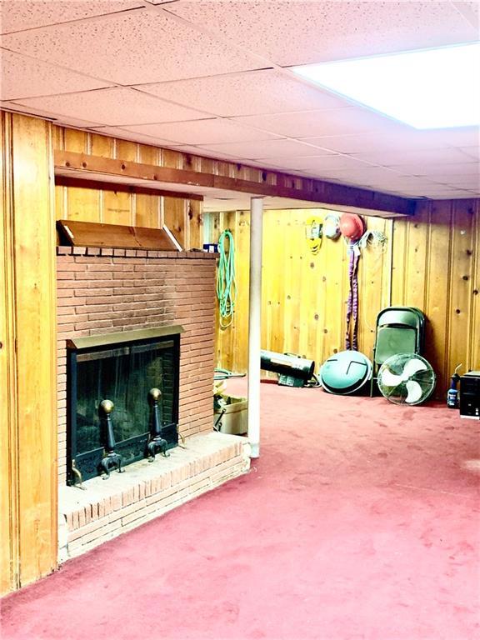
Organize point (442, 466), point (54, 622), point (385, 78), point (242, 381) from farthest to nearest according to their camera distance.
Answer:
point (242, 381) > point (442, 466) > point (54, 622) > point (385, 78)

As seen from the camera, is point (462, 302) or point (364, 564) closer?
point (364, 564)

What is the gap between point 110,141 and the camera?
3625 mm

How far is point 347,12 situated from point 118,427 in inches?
124

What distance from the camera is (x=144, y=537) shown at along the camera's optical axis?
378cm

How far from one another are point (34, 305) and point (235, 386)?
5.29 meters

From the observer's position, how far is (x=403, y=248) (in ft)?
25.4

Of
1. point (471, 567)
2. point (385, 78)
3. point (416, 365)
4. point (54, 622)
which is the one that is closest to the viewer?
point (385, 78)

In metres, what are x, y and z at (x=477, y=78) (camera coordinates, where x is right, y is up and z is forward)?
(0.87, 0.88, 2.44)

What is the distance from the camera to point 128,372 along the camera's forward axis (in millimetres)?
4340

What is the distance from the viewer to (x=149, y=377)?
4.55 metres

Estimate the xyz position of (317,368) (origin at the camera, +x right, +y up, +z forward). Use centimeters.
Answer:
(98, -62, 848)

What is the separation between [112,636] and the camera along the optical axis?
2758 millimetres

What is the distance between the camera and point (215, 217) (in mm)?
9180

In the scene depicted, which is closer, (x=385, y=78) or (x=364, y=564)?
(x=385, y=78)

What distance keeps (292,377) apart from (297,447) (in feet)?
9.08

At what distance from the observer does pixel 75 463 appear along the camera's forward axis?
389 cm

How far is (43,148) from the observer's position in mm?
3107

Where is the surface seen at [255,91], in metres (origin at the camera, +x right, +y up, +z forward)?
(0.06, 0.87, 2.54)

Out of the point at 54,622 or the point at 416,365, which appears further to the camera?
the point at 416,365

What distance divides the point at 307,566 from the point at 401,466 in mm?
1878

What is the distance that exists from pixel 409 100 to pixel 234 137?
1.10 meters

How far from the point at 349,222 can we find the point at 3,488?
577 centimetres
